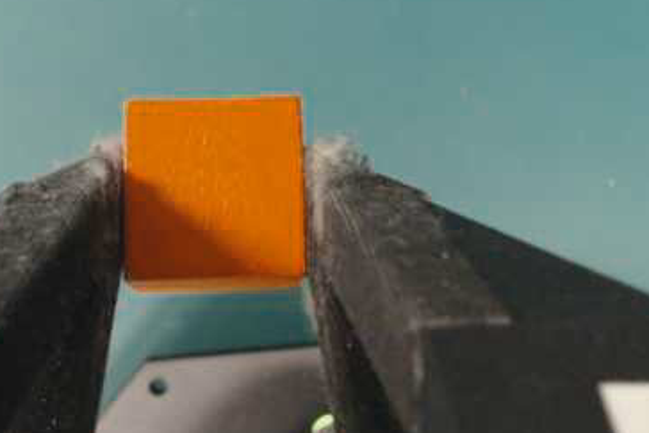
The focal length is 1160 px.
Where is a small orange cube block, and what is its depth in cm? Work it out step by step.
Position in the image: (216, 191)
Opposite edges: (124, 196), (306, 192)
Size in the image = √((306 − 124)² + (196 − 192)²) = 182 px
True size ≈ 2.2 cm
Depth = focal length × true size / size in the image = 1160 × 2.2 / 182 = 14.0 cm
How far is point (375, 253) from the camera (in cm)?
11.2
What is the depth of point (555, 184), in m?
0.321
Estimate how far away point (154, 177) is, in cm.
14.0
